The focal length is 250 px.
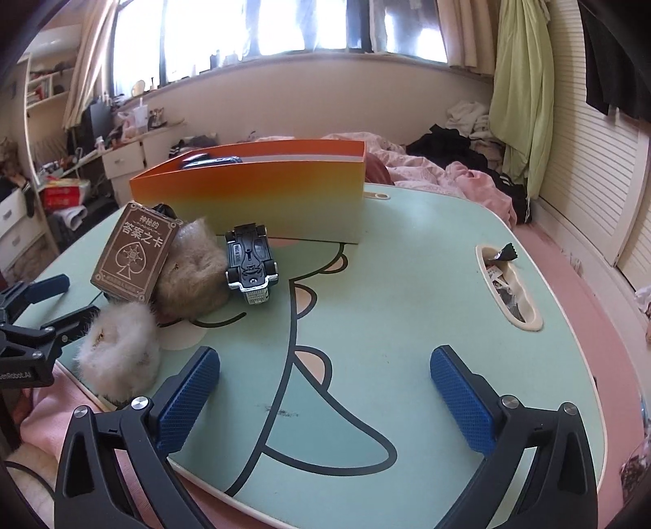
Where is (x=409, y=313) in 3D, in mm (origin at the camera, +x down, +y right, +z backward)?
(22, 51, -146)

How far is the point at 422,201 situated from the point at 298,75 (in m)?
1.238

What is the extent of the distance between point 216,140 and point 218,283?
1.506 meters

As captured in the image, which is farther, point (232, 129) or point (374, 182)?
point (232, 129)

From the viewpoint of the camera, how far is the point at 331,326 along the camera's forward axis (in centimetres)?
13.9

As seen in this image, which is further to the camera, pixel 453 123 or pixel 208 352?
pixel 453 123

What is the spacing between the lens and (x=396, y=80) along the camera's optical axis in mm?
957

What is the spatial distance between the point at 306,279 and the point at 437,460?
0.441ft

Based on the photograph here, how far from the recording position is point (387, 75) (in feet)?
3.107

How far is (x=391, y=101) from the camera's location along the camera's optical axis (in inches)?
40.78

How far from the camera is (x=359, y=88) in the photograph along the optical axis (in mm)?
1019

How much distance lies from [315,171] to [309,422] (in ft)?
0.522

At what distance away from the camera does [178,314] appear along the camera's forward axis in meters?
0.131

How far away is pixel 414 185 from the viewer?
482mm

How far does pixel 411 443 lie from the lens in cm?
8.6

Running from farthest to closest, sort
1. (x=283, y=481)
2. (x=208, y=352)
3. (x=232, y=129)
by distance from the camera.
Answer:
(x=232, y=129) > (x=208, y=352) > (x=283, y=481)

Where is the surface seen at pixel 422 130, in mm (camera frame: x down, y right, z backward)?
(-780, 515, -1098)

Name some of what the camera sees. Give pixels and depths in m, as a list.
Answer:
- orange-to-yellow box (261, 195): 0.188 m
- brown card box (136, 252): 0.116 m
- white fluffy ball (118, 350): 0.087 m
- upturned black toy car (252, 261): 0.148 m
- brown fluffy ball (195, 277): 0.131 m
